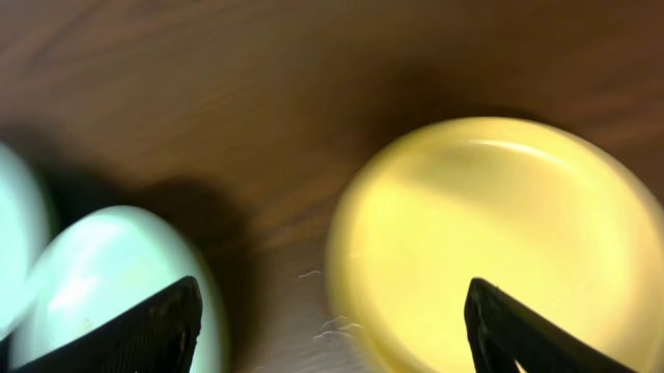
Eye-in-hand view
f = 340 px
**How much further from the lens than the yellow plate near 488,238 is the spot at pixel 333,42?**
About 6 centimetres.

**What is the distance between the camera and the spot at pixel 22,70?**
About 34 centimetres.

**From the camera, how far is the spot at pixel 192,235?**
About 27 centimetres.

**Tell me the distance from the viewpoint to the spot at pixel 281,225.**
About 25 centimetres.

